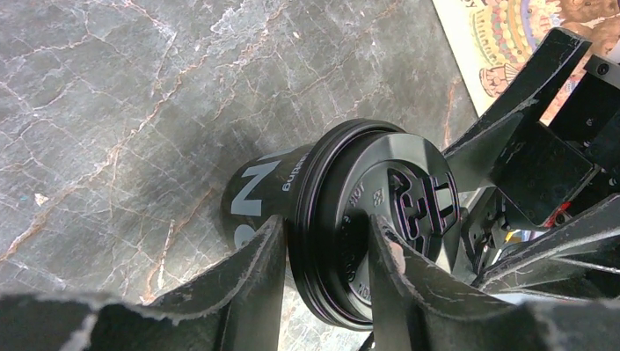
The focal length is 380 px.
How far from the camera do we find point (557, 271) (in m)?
0.17

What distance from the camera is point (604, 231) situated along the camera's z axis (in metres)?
0.15

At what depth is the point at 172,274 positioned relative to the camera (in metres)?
0.20

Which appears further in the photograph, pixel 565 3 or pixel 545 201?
pixel 565 3

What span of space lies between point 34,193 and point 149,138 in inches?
2.04

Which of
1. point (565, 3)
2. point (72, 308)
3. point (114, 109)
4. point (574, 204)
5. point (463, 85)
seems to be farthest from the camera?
point (463, 85)

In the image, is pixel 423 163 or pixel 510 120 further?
pixel 510 120

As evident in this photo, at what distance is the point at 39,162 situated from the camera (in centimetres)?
16.2

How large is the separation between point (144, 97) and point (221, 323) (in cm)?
15.8

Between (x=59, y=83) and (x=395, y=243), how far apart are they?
155mm

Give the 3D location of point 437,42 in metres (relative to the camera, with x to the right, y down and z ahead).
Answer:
(0.125, -0.129, 0.364)

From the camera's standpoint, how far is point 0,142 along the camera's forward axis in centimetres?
15.4

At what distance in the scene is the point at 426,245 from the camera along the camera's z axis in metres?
0.17

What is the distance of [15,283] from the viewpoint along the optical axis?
6.19 inches

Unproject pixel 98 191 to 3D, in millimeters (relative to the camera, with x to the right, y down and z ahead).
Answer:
(-95, 7, 176)

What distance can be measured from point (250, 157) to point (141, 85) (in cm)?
6.9

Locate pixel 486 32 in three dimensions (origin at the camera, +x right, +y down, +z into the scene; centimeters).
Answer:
(16.6, -13.4, 34.6)

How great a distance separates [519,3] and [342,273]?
303mm

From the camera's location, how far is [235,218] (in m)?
0.19

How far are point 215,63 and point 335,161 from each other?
0.11 m

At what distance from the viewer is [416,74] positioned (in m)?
0.34

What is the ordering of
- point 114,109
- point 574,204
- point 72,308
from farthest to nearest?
point 574,204, point 114,109, point 72,308

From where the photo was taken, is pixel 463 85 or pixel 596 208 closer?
pixel 596 208
